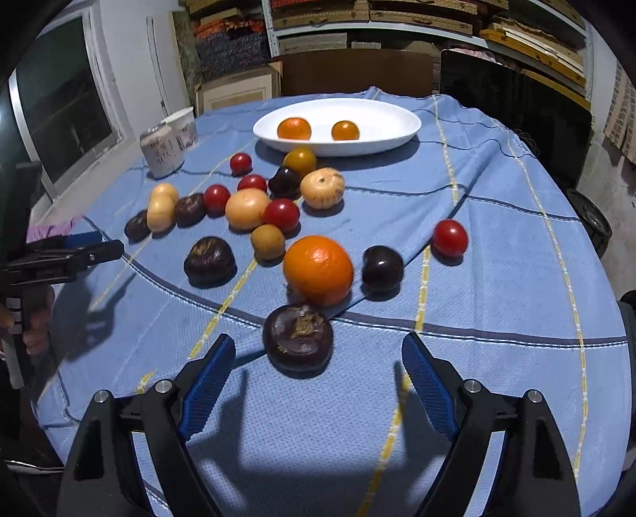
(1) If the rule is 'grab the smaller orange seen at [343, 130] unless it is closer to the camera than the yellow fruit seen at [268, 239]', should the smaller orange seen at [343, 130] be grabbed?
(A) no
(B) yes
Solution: B
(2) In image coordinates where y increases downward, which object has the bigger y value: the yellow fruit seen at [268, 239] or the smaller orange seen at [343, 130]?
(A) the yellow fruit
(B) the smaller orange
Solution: A
